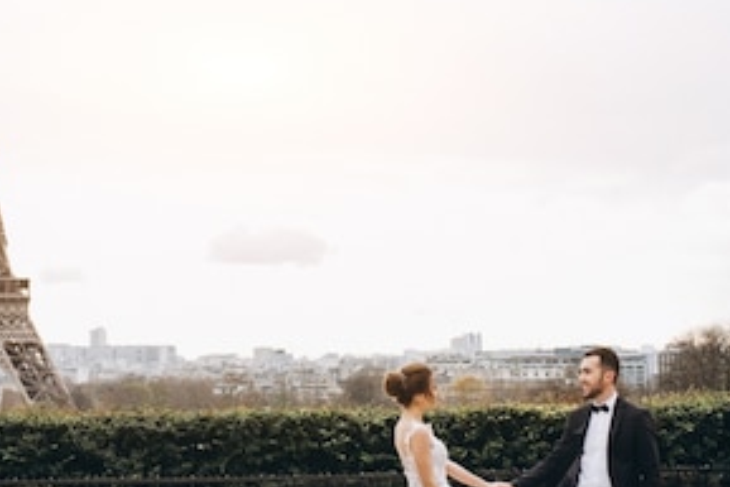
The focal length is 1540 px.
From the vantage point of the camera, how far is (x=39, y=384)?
162 ft

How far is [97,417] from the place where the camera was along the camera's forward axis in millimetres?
13973

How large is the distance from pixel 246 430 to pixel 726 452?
15.7 ft

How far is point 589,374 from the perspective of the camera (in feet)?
28.8

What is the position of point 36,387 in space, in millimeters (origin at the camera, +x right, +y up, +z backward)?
(-10535, -4618, -49213)

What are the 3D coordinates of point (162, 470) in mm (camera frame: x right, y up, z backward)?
(-1827, -2053, -13903)

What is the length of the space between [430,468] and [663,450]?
271 inches

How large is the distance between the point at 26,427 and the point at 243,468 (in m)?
1.98

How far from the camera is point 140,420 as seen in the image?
1399cm

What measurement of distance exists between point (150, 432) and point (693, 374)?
50.8 metres

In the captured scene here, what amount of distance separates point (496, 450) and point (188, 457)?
291 centimetres

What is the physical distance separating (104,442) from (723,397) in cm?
633

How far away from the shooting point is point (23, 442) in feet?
44.7

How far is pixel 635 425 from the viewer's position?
348 inches

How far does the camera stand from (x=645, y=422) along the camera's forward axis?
884 cm

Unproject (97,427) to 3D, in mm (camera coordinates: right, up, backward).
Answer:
(-2405, -1655, -13796)

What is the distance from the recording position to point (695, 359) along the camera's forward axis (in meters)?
63.6

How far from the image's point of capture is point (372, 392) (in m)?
77.1
